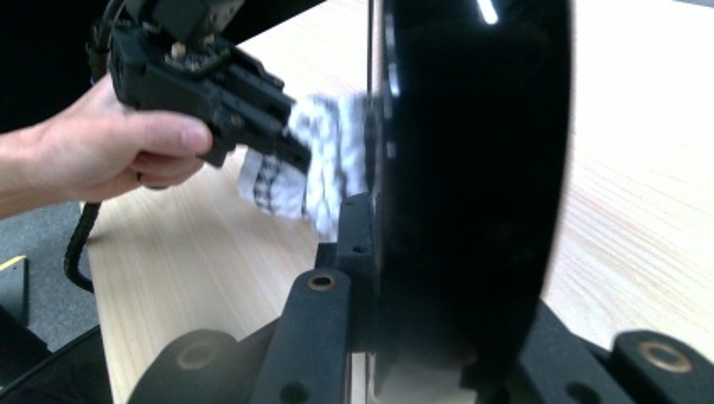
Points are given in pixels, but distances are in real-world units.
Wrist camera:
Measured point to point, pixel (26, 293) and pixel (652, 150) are 1586 mm apart.
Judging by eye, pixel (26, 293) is 1159 mm from the camera.
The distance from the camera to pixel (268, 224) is 288 mm.
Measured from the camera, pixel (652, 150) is 261 mm away.
